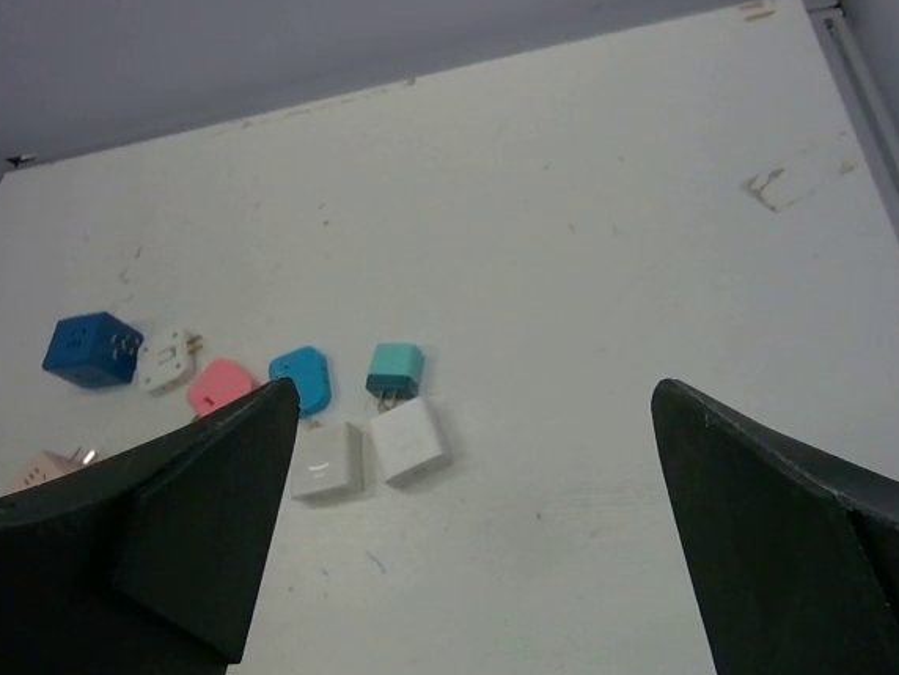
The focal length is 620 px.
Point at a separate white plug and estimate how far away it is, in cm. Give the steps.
Position in the image: (409, 442)
Edges: (394, 410), (421, 475)
Size in the image = √((421 − 394)² + (475 − 410)²) = 70 px
True size ≈ 5.8 cm
Depth = focal length × true size ÷ size in the image = 620 × 5.8 ÷ 70 = 51.4 cm
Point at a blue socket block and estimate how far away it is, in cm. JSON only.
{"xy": [95, 348], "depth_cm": 60.9}
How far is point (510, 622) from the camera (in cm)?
44.1
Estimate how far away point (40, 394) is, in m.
0.676
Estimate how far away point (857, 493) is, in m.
0.079
